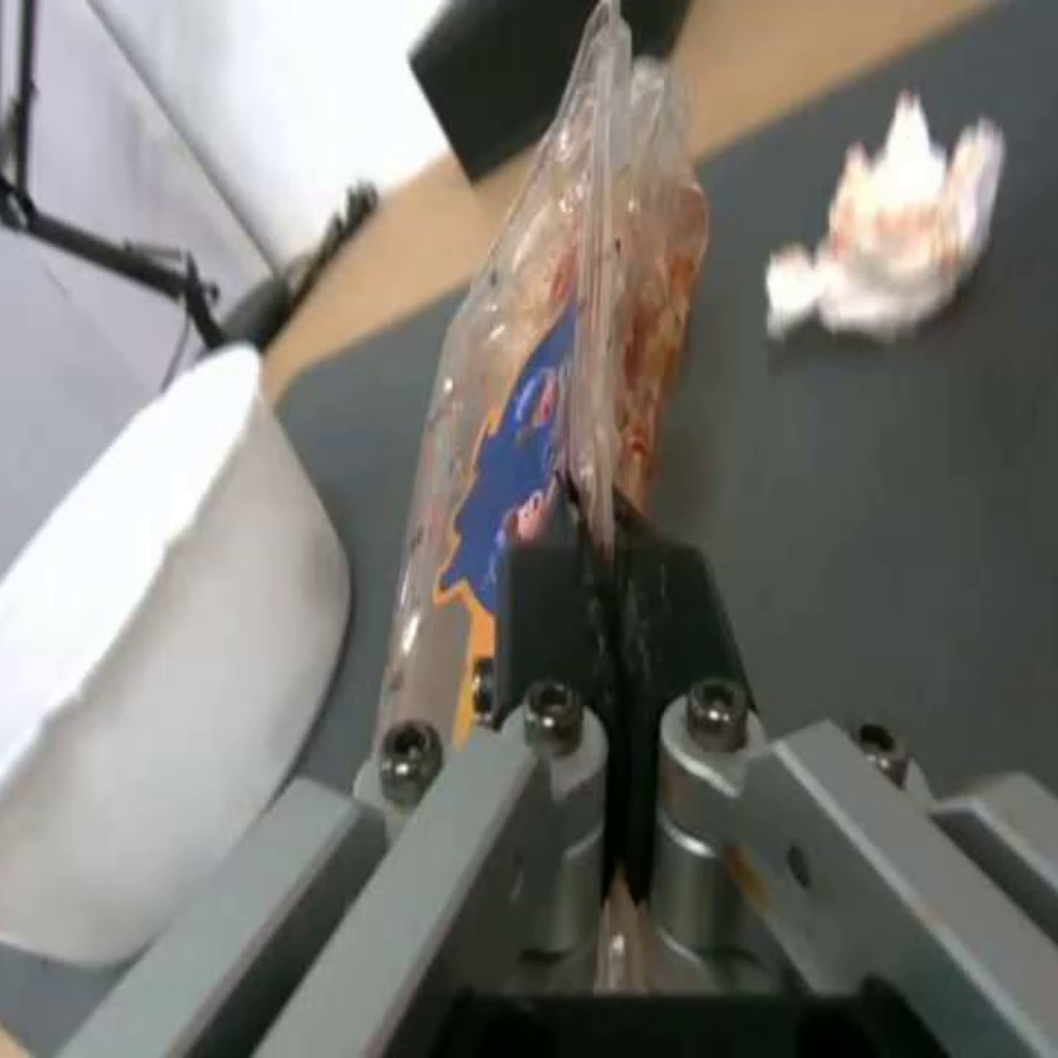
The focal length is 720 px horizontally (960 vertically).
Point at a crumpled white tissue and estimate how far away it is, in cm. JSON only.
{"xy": [888, 243], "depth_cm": 22.7}
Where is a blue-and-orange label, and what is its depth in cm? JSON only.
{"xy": [553, 397], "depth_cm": 16.2}
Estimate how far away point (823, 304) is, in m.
0.240
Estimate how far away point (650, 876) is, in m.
0.099
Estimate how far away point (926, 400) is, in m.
0.216
